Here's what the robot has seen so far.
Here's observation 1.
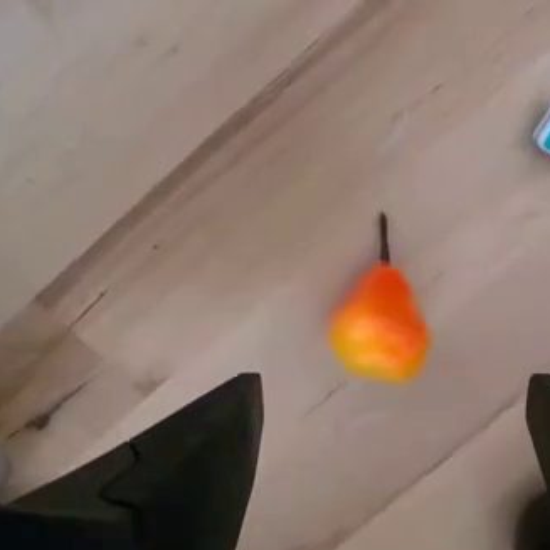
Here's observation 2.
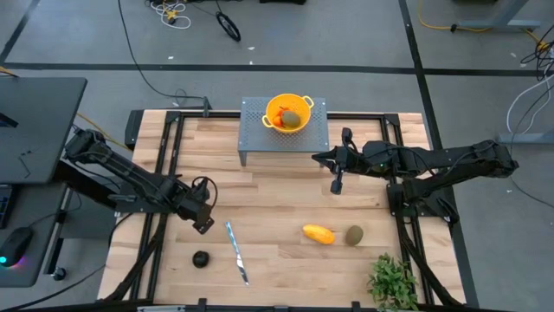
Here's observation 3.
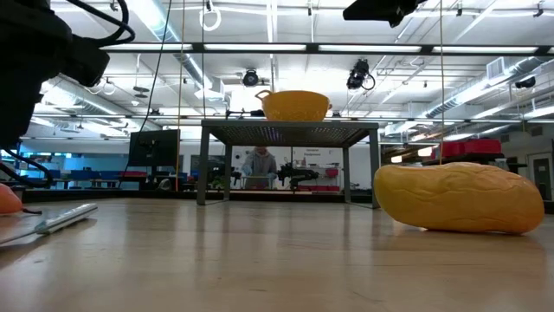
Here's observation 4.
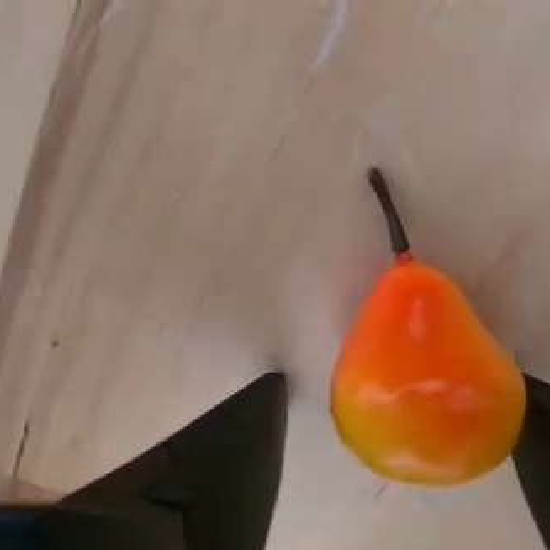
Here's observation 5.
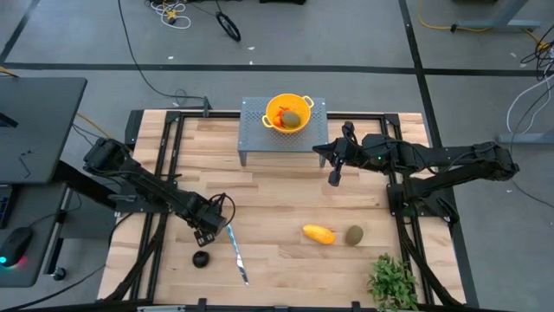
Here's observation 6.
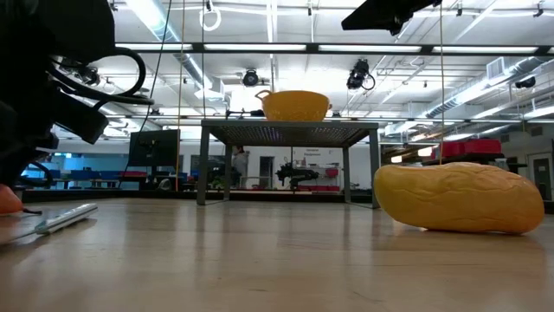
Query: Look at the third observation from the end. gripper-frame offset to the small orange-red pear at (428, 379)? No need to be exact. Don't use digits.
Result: Right by zero centimetres, up by two centimetres, back by three centimetres.
